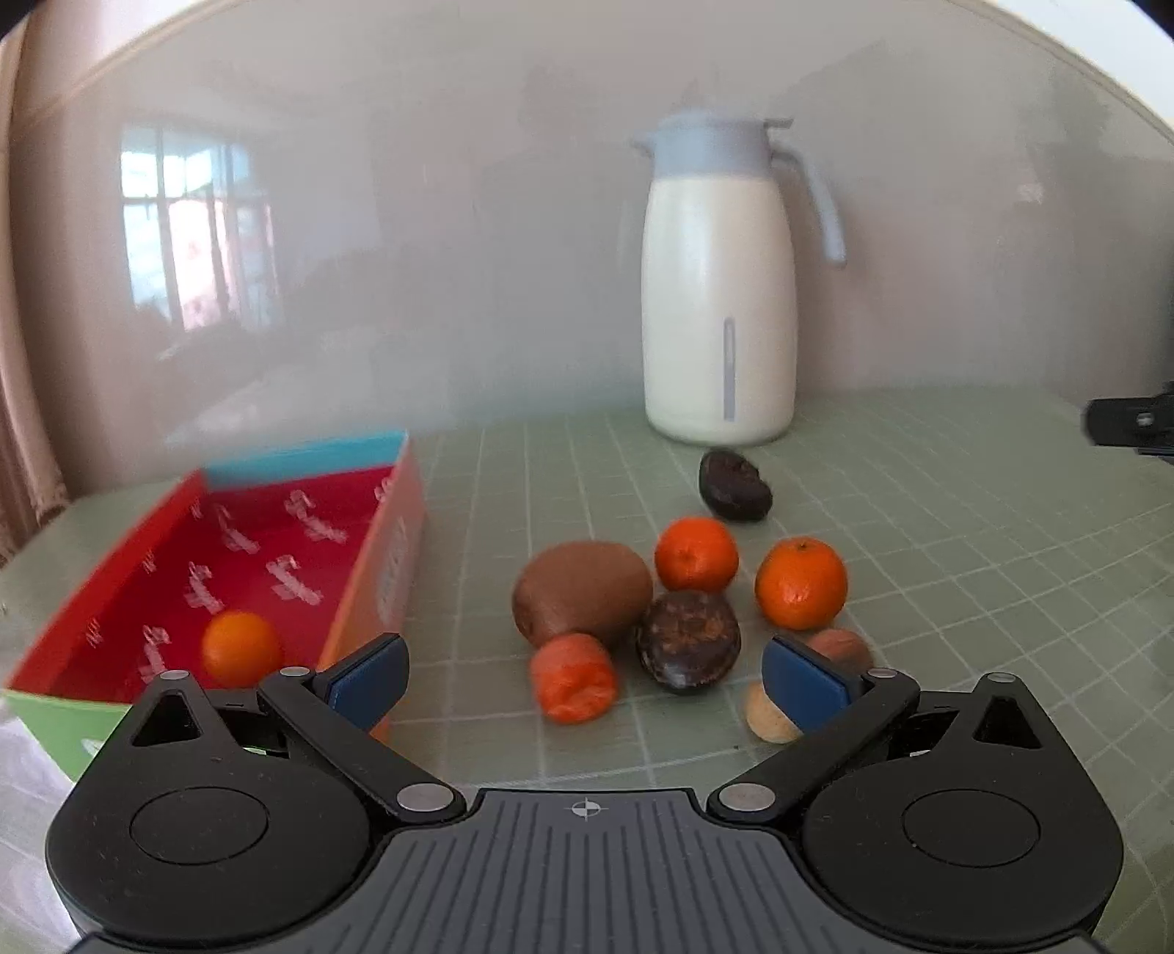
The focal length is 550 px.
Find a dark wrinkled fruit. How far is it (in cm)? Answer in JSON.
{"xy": [688, 641], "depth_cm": 20.3}
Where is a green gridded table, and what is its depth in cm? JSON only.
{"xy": [954, 558], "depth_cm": 26.6}
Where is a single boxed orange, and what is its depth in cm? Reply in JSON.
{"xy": [241, 648], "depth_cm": 19.5}
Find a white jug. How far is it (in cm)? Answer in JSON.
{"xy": [720, 294], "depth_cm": 37.3}
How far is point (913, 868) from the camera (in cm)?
4.2
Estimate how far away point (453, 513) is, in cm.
36.1
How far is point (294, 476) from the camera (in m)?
0.339
